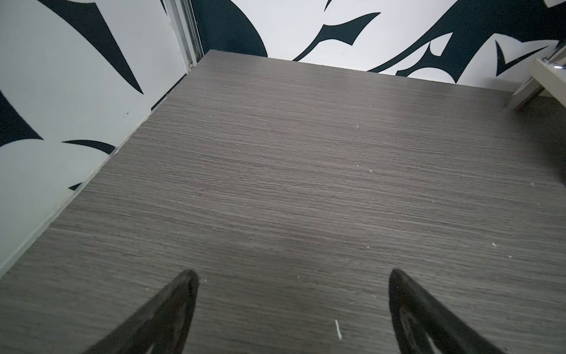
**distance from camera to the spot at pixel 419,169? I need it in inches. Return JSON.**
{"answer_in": 9.1}

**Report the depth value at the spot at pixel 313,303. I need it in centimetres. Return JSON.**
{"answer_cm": 14.4}

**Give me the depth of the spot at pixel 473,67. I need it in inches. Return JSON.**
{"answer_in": 14.7}

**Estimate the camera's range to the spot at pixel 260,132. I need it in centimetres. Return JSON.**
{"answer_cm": 25.6}

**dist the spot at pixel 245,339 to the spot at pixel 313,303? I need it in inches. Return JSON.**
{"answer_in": 2.0}

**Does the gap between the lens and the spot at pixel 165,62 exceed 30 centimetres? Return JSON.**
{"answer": true}

